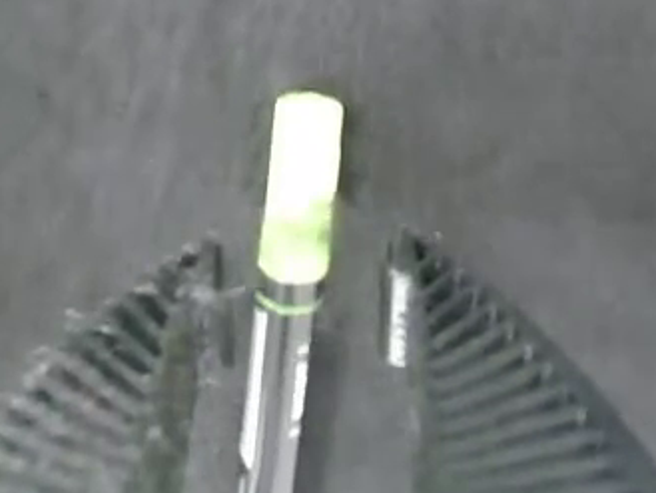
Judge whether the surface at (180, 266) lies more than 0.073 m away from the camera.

yep

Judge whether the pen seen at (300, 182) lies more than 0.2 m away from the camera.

nope

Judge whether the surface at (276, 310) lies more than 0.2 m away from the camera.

nope

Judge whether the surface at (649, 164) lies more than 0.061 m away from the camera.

yep

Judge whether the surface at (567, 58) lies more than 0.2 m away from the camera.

nope

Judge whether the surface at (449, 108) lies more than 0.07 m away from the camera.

yep

